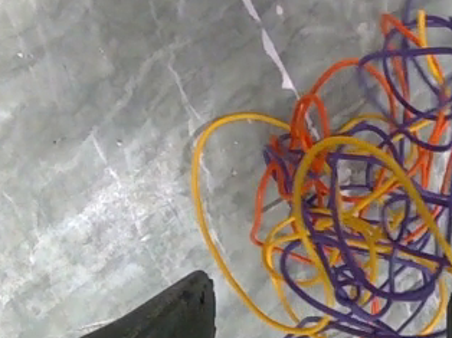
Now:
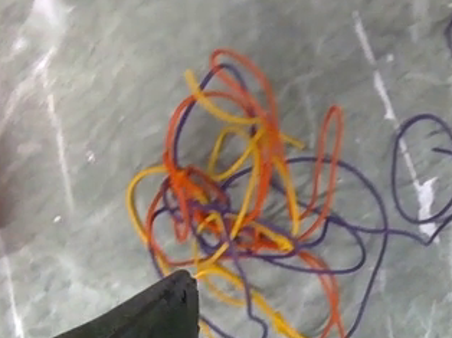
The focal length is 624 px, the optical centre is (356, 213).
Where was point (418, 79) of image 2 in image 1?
[318, 34]
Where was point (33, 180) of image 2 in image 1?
out of view
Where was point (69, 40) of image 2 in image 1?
out of view
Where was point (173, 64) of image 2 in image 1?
out of view
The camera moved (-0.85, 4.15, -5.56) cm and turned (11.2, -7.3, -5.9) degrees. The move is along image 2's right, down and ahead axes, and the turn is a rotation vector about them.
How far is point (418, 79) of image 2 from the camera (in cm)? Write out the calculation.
Same point in image 1: (318, 34)
Lens distortion: small
Corrected for the turn = (318, 34) rotated by (-11.2, 7.3, 5.9) degrees = (409, 161)
Parallax in y = 161 - 79 = 82 px
Pixels from centre = 161 - 213 = -52 px
Depth = (focal length * move down - pixels from centre * move ahead) / parallax = (624 * 4.15 - (-52) * (-5.56)) / 82 = (2589.6 - 289.12) / 82 = 2300.48 / 82 = 28.1 cm
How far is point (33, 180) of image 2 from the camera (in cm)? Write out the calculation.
Same point in image 1: out of view, so can't triangulate
Depth: about 24.9 cm
